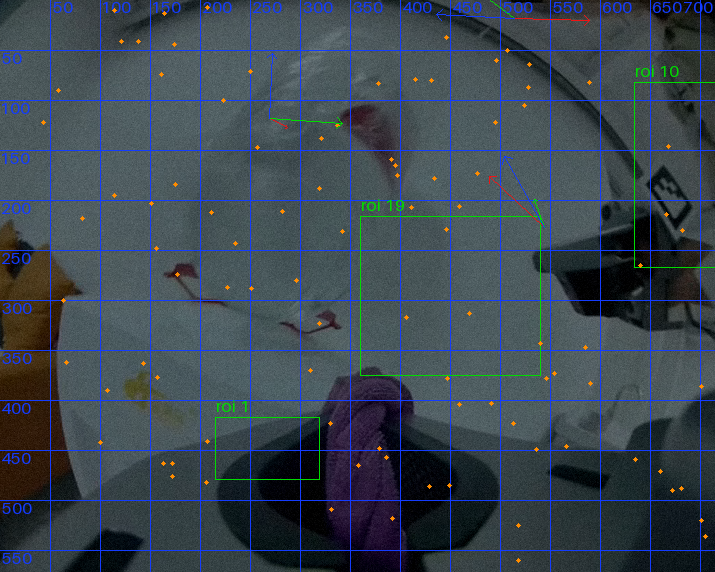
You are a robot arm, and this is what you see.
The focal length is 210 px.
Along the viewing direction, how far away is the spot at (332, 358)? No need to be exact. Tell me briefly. 46 cm or so.
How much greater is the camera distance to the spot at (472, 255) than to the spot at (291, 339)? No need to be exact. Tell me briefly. By about 8 cm.
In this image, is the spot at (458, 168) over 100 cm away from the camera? no
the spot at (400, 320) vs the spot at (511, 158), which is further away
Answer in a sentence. The spot at (511, 158), it's more distant.
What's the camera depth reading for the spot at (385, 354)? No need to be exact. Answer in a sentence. Its depth is about 48 cm.
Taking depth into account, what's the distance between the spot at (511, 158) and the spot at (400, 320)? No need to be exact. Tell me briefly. Around 71 cm.
